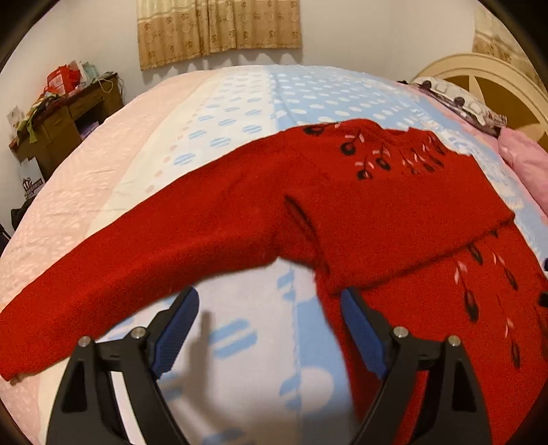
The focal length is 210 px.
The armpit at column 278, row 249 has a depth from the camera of 150 millimetres.
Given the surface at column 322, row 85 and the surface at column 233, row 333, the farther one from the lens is the surface at column 322, row 85.
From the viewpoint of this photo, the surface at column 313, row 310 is 128 millimetres away.
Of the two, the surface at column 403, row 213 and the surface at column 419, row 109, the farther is the surface at column 419, row 109.
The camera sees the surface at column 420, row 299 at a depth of 114 millimetres.
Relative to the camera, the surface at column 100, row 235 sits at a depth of 161 millimetres.
